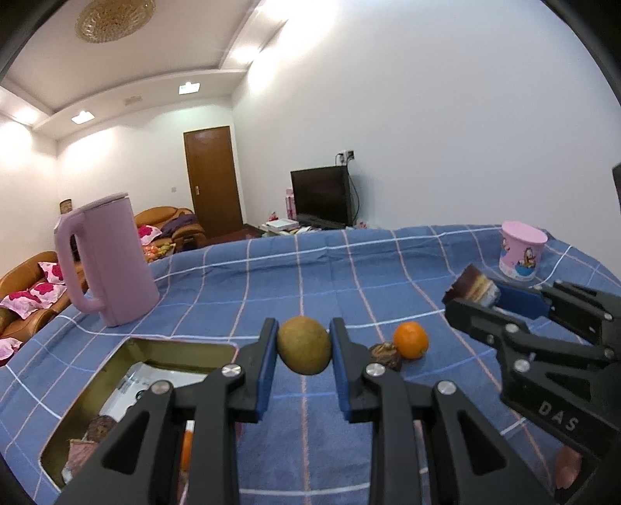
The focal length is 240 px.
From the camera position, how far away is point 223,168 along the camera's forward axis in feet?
13.056

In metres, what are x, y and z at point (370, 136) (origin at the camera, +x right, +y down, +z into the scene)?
(0.444, -0.861, 1.369)

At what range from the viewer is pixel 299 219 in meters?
2.230

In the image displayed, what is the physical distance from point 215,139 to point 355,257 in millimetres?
4414

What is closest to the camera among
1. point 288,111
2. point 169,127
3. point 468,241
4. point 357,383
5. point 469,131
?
point 357,383

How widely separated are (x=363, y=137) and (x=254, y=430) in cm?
168.9

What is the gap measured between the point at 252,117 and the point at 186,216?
70.68 inches

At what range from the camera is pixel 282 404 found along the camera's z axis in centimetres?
18.0

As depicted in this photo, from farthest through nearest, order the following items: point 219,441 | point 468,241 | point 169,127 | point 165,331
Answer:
point 169,127 > point 468,241 > point 165,331 > point 219,441

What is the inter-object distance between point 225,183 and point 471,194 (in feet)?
13.404

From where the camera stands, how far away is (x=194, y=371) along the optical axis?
21.8cm

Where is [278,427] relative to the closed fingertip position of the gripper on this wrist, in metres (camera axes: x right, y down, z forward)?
(-0.020, 0.095, 0.028)

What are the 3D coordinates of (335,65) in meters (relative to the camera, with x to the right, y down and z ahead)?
(0.244, -1.540, 1.333)

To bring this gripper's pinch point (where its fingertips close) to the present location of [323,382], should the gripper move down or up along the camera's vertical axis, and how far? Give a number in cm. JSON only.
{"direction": "down", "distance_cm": 7.3}

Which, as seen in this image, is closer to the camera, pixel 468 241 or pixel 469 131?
pixel 468 241

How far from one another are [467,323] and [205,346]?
0.210 metres

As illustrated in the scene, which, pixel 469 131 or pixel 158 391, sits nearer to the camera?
pixel 158 391

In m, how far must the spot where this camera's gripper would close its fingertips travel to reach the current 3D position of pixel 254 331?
0.173

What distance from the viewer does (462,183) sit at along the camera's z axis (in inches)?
36.78

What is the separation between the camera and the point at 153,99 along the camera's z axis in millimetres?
2666

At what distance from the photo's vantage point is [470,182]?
89.1cm

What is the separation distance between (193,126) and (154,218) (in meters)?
1.825

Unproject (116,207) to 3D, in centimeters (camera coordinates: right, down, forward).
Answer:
(-30.8, -9.6, 29.1)

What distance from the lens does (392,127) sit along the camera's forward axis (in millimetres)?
1193

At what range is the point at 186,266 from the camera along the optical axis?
0.433 metres

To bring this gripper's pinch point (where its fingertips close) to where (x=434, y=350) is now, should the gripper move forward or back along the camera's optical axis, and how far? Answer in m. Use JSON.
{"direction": "forward", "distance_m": 0.080}

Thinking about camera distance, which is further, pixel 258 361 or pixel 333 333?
pixel 333 333
